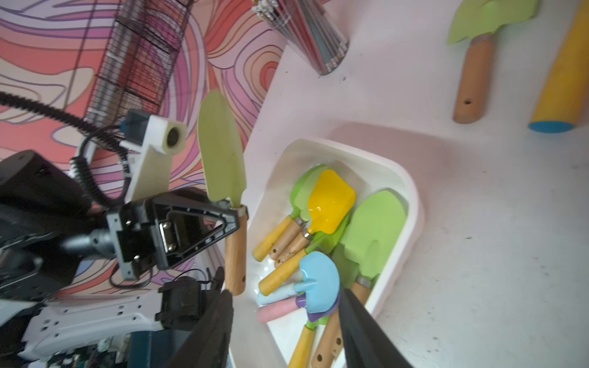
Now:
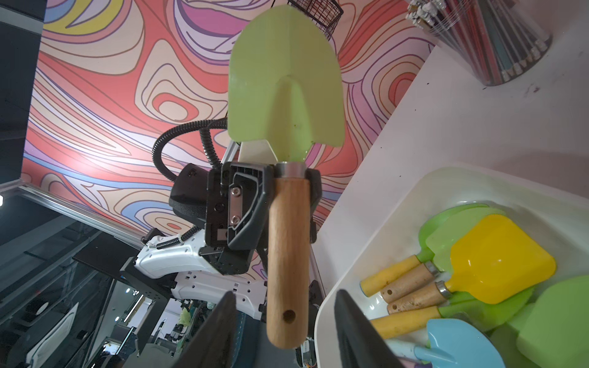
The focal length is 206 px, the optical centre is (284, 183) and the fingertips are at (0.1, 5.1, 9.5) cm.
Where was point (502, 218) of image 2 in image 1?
[330, 171]
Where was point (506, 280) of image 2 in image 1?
[337, 214]
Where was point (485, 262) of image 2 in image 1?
[327, 205]
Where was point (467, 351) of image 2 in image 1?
[322, 271]
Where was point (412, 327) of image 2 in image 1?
[291, 271]
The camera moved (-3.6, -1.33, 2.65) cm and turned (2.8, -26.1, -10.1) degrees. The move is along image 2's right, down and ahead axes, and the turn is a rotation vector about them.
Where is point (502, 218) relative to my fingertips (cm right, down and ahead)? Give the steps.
Match in image 1: (330, 171)
Lens distortion: small
Without the rotation = (330, 171) rotated by (-2.8, 26.1, 10.1) degrees = (449, 200)
Disparity in x = 449 - 502 = -53 px
Pixels from centre = 449 - 284 = 165 px
Depth = (focal length · move right - pixels from centre · move ahead) / disparity = (206 · (-3.6) - 165 · 2.65) / (-53) = (-741.6 - 437.25) / (-53) = -1178.85 / (-53) = 22.2 cm
Right of the camera ≈ 23.6 cm
Down from the camera ≈ 3.5 cm
Offset = (right, down, depth) - fingertips = (23.6, 3.5, 22.2) - (0.1, 5.1, 9.5) = (23.5, -1.6, 12.7) cm
Would closing now pinch that exact spot? no
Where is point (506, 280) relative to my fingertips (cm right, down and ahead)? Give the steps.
Match in image 1: (337, 214)
Lens distortion: small
Without the rotation = (337, 214) rotated by (-2.8, 26.1, 10.1) degrees = (451, 255)
Disparity in x = 451 - 506 = -55 px
Pixels from centre = 451 - 284 = 167 px
Depth = (focal length · move right - pixels from centre · move ahead) / disparity = (206 · (-3.6) - 167 · 2.65) / (-55) = (-741.6 - 442.55) / (-55) = -1184.15 / (-55) = 21.5 cm
Right of the camera ≈ 23.3 cm
Down from the camera ≈ 9.4 cm
Offset = (right, down, depth) - fingertips = (23.3, 9.4, 21.5) - (0.1, 5.1, 9.5) = (23.2, 4.3, 12.0) cm
Would closing now pinch that exact spot? no
